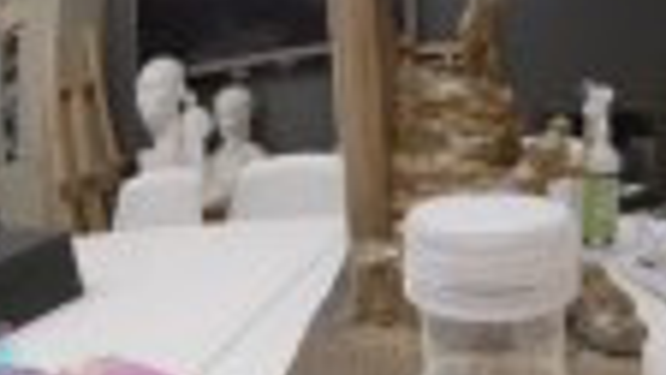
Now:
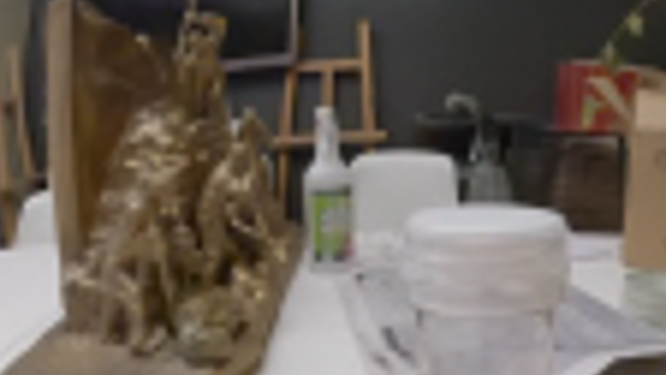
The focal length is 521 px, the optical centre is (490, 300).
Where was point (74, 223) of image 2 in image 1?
[379, 191]
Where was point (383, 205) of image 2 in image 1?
hidden
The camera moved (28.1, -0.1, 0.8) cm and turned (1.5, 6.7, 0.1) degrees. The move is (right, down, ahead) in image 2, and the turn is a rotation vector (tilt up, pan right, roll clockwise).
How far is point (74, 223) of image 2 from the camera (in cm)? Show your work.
In image 1: (379, 191)
Lens distortion: too large to triangulate
Depth ~ 39.1 cm
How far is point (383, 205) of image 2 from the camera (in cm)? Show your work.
In image 1: hidden, so can't triangulate
Depth ~ 161.6 cm
